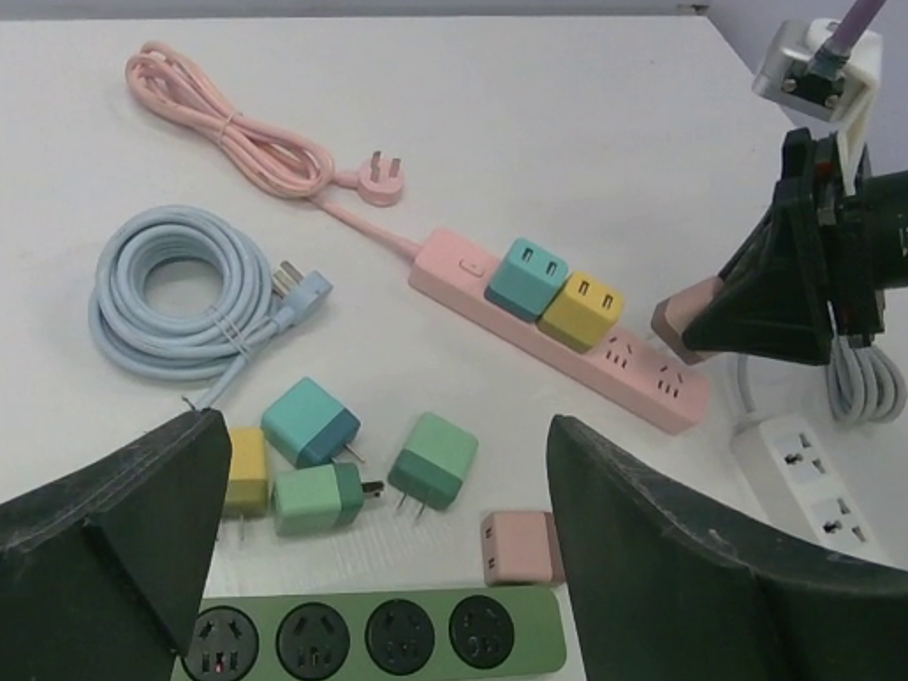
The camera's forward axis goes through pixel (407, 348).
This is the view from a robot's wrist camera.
Determine where the plug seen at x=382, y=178 lies with respect to the gripper's fingertips, reporting x, y, z in mm with camera axes x right, y down, z forward.
(-14, -145, 377)
